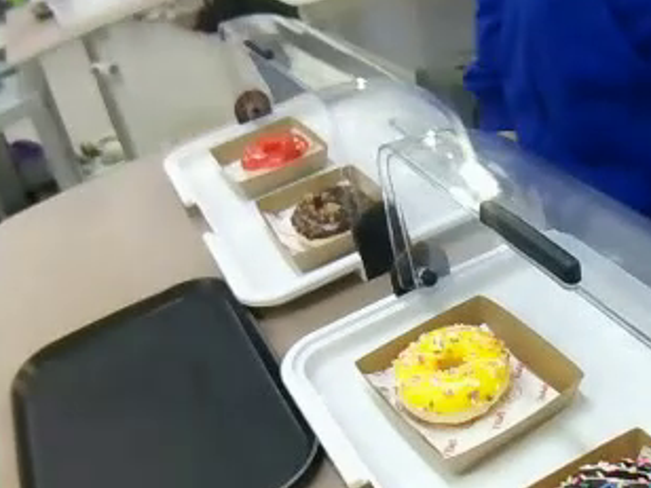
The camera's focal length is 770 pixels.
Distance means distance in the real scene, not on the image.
Input: What's the as-the-crow-flies distance from point (94, 13) to point (394, 104)?
Output: The real-world distance between point (94, 13) and point (394, 104) is approximately 70.7 inches.
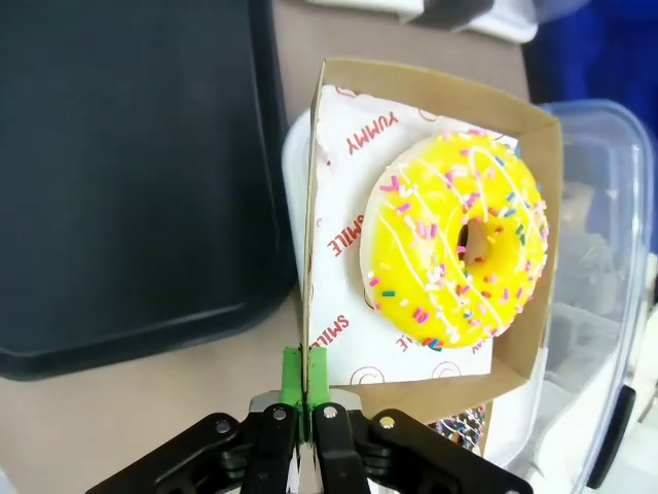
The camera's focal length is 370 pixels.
Input: What's the as-the-crow-flies distance from point (352, 220) to point (57, 445)?
Output: The real-world distance between point (352, 220) and point (57, 445) is approximately 11.1 inches.
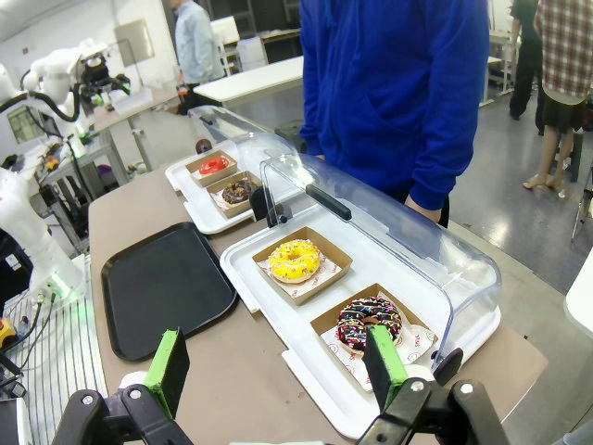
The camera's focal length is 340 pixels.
Input: What's the as-the-crow-flies distance from point (189, 429) to point (422, 336)?
Output: The real-world distance between point (189, 429) and point (422, 336) is approximately 14.1 inches.
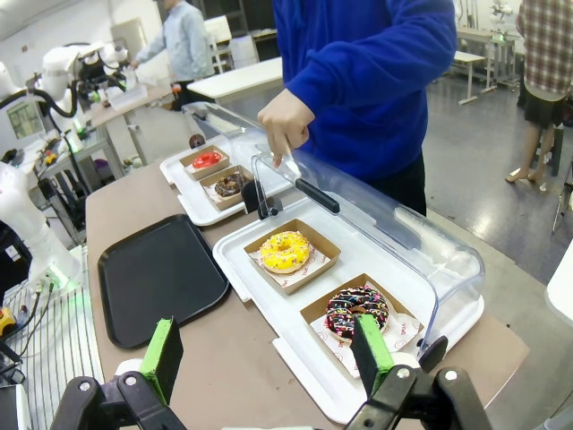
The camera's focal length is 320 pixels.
Input: What's the as-the-crow-flies distance from point (490, 193) to point (177, 402)?
Output: The real-world distance between point (490, 193) and point (177, 402) is approximately 93.4 inches.
